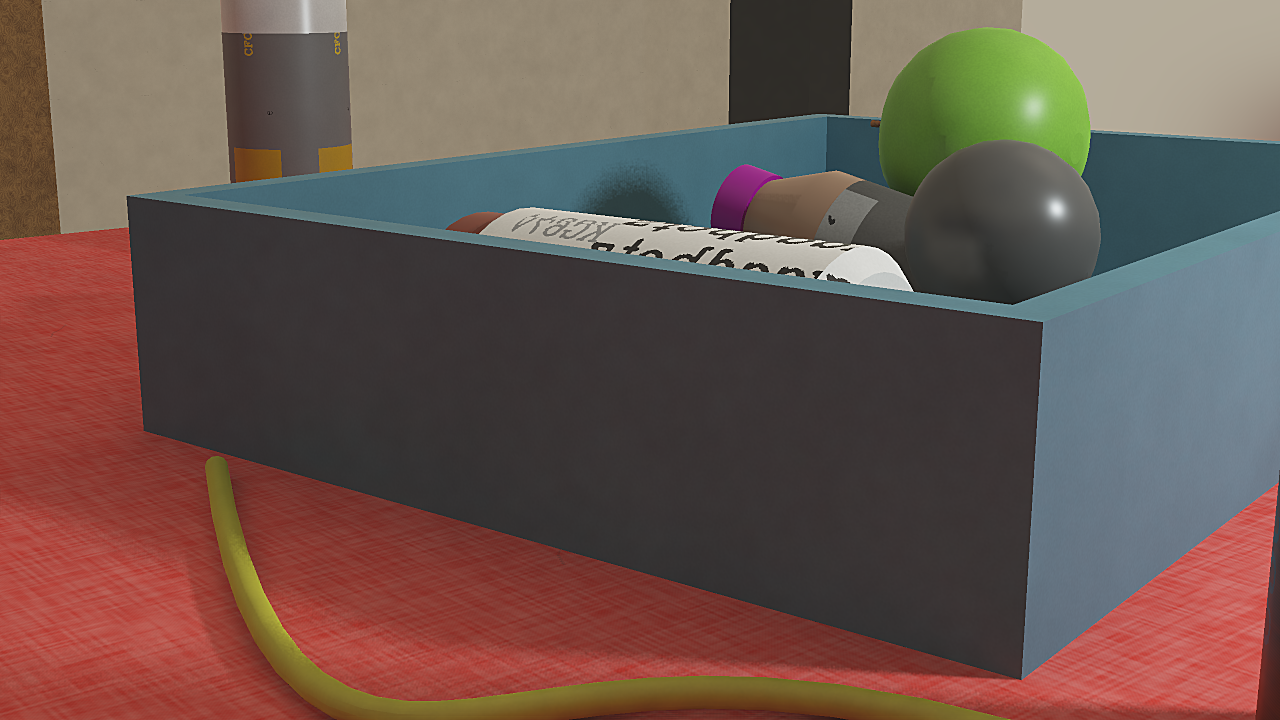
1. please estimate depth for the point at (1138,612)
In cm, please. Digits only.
36.2
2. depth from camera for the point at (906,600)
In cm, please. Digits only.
34.1
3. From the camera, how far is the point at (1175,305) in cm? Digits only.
36.7
